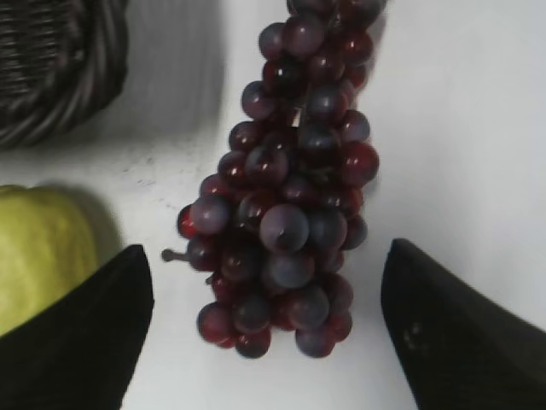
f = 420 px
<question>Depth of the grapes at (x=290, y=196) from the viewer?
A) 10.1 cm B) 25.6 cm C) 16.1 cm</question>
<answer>C) 16.1 cm</answer>
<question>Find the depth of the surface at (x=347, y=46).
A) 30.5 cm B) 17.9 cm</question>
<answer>B) 17.9 cm</answer>
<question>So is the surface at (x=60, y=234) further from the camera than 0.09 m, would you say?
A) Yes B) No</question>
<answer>A) Yes</answer>
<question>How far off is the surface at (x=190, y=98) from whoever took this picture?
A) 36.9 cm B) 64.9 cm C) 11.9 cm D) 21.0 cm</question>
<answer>D) 21.0 cm</answer>
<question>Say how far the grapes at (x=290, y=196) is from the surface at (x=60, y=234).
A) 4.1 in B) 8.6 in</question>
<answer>A) 4.1 in</answer>
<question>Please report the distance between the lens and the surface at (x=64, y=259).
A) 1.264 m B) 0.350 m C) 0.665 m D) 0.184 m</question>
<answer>D) 0.184 m</answer>
